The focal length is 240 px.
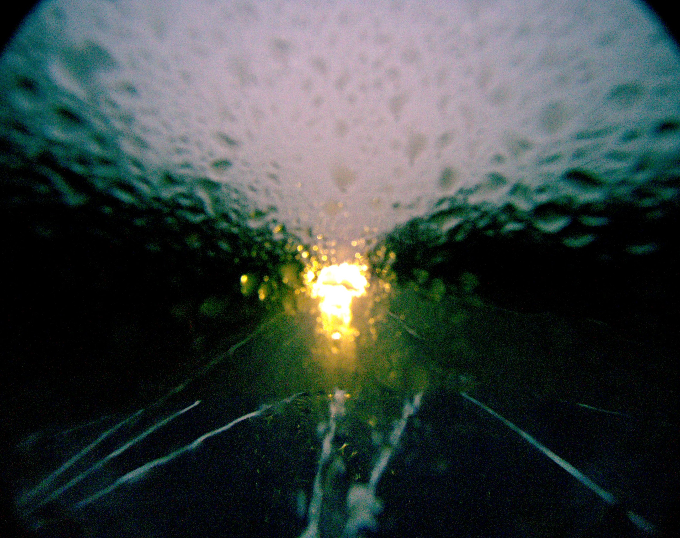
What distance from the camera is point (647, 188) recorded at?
833cm

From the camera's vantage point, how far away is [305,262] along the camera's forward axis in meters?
46.0

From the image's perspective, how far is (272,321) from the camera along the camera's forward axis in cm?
790

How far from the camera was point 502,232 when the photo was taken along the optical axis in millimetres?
15511

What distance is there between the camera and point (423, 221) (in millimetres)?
41272

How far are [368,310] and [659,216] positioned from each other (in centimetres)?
1038

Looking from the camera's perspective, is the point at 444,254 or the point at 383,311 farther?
the point at 444,254

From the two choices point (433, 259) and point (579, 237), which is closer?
point (579, 237)

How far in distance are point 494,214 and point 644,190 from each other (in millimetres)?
10875

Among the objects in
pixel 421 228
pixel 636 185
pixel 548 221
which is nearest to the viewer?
pixel 636 185

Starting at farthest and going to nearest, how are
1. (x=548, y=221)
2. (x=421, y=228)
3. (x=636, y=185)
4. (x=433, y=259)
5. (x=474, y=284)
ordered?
(x=421, y=228) > (x=433, y=259) > (x=474, y=284) > (x=548, y=221) > (x=636, y=185)

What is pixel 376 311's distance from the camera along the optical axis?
925cm

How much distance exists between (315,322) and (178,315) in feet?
21.9

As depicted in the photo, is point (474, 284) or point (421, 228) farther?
point (421, 228)

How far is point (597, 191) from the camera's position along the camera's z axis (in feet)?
34.3

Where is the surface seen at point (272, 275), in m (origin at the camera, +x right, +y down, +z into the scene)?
(-7.48, 0.43, 25.83)

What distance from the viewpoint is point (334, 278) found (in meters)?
24.0

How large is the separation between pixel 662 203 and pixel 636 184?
6.20ft

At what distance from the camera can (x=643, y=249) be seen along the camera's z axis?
8264 millimetres

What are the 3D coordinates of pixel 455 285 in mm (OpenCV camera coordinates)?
(8930, 1094, 18755)

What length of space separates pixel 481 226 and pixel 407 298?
11.3 metres

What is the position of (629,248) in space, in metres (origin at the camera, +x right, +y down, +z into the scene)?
(10.44, -0.84, 8.65)

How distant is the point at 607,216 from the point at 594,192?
4.20ft
